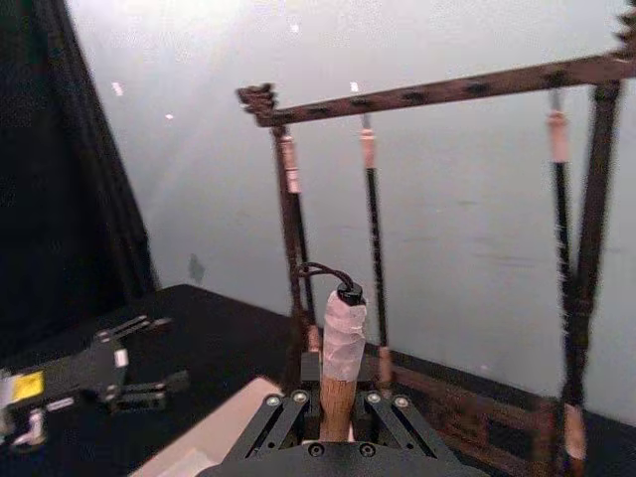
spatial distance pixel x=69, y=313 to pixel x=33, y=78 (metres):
0.525
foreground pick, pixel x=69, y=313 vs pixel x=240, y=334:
pixel x=240, y=334
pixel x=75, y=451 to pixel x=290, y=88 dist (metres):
0.524
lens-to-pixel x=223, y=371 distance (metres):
0.563
